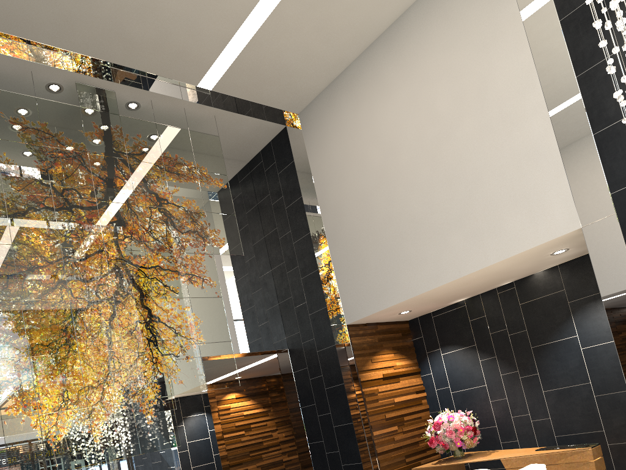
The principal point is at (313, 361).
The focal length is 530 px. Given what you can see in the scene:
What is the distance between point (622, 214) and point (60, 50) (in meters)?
5.75

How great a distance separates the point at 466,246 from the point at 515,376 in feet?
6.68

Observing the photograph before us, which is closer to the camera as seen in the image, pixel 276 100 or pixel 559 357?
pixel 559 357

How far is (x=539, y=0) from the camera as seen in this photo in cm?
489

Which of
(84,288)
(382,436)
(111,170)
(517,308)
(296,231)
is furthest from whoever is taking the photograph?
(296,231)

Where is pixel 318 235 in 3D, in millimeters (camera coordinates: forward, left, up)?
(7478, -74, 1784)

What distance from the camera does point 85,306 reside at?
5490 mm

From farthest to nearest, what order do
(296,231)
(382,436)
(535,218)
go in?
(296,231) > (382,436) > (535,218)

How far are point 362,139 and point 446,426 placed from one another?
380 cm

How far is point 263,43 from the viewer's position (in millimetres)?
6050

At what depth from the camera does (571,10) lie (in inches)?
185

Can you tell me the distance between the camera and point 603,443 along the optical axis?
6050 millimetres

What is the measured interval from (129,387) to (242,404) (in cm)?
537

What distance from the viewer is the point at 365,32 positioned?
6232mm

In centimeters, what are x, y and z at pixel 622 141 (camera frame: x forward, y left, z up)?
(448, -263, 187)

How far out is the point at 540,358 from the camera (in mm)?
6522

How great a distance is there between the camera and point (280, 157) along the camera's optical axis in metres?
7.96

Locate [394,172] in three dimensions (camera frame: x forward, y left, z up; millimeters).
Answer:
(6346, -983, 2272)

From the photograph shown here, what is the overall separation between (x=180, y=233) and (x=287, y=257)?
2044mm

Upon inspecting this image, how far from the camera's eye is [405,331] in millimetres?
7930

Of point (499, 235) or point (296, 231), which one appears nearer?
point (499, 235)

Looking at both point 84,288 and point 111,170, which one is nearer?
point 84,288

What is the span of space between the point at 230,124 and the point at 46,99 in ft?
8.19
